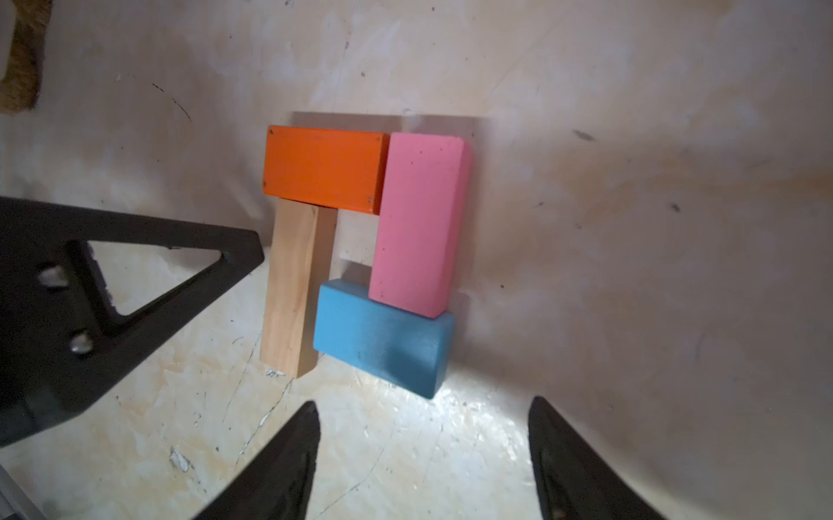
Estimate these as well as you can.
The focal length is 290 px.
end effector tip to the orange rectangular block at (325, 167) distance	97 mm.
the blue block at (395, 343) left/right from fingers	Left by 10 mm.
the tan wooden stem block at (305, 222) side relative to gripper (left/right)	Left.
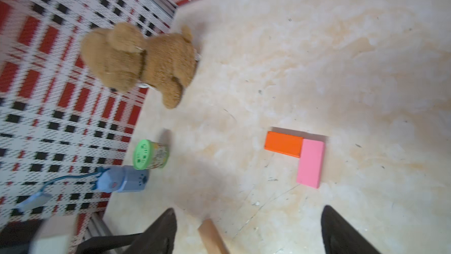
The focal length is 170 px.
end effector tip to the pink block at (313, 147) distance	178 mm.
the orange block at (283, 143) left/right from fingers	Right by 58 mm.
